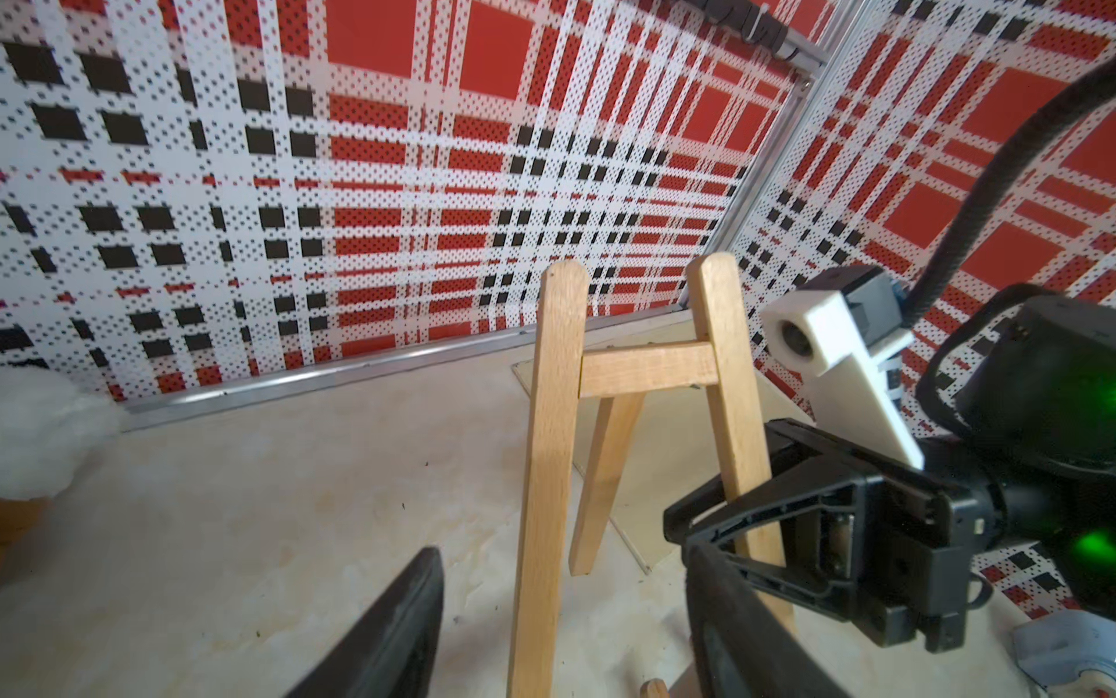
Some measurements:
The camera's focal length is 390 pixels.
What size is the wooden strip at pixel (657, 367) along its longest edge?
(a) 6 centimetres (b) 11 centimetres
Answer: a
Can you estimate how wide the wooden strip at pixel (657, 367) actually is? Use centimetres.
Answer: 2 centimetres
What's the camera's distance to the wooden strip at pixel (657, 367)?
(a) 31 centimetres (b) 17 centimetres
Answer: b
